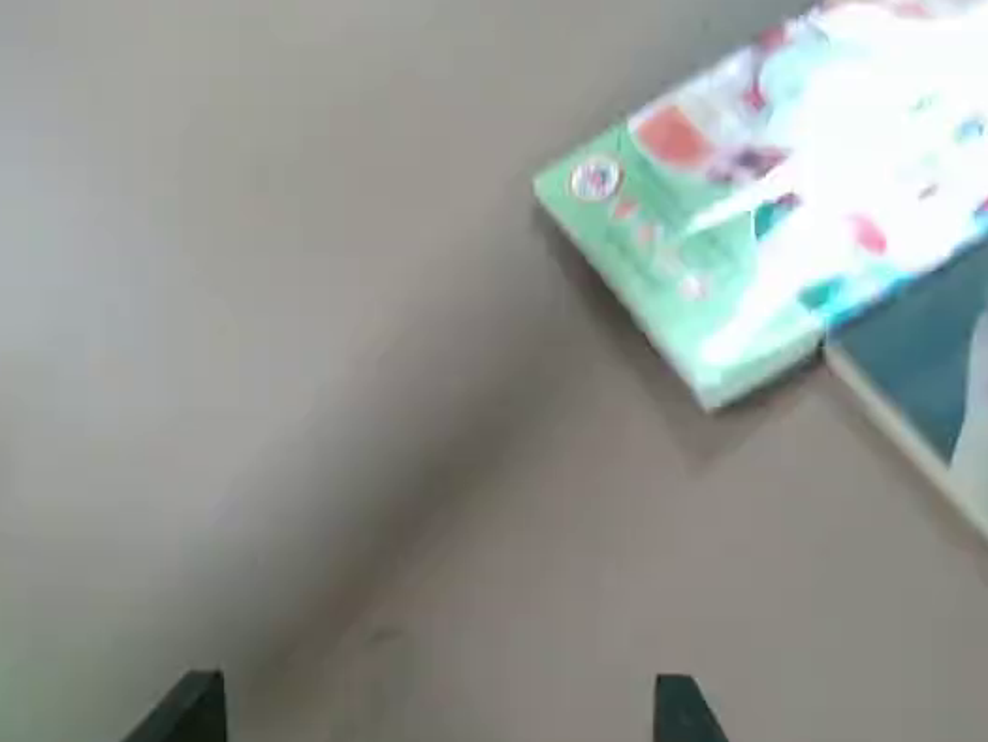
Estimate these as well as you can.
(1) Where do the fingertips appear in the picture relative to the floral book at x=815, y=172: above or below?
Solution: The fingertips appear below the floral book at x=815, y=172 in the picture.
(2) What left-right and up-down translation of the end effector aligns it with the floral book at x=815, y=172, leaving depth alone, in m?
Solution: It needs 0.168 m right and 0.159 m up.
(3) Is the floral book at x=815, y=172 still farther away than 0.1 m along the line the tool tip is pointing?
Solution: yes
